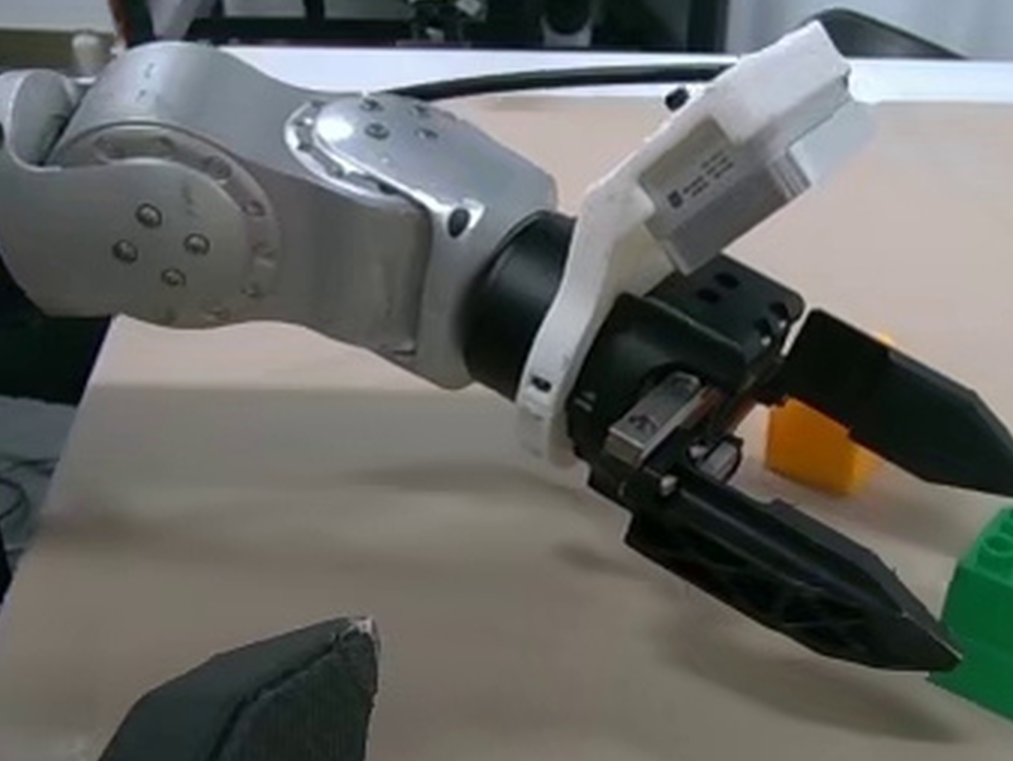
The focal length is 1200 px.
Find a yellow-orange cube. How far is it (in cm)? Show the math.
Location: (819, 447)
Edge pixels: (766, 427), (867, 478)
Size in pixels = √((867 − 766)² + (478 − 427)²) = 113 px
True size ≈ 3.4 cm
Distance = focal length × true size / size in pixels = 1200 × 3.4 / 113 = 36.1 cm
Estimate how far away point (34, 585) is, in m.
0.295
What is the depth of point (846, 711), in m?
0.281
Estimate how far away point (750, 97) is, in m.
0.231
